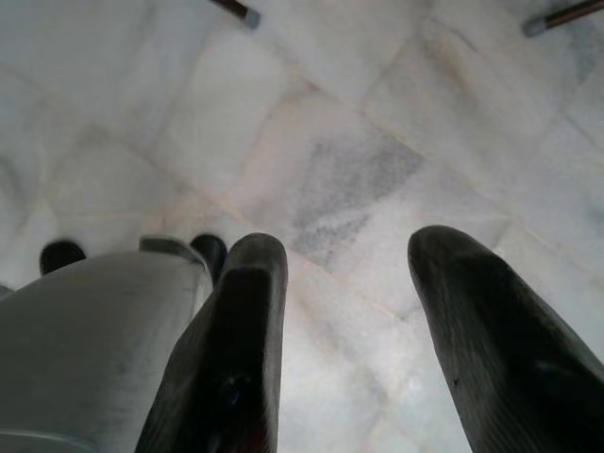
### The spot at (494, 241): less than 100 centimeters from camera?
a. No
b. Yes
b

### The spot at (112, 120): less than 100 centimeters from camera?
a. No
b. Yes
b

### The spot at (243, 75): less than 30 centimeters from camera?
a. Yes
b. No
b

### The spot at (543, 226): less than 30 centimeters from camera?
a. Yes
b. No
b

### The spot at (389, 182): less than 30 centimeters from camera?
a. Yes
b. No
b

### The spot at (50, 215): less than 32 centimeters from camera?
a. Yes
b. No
b

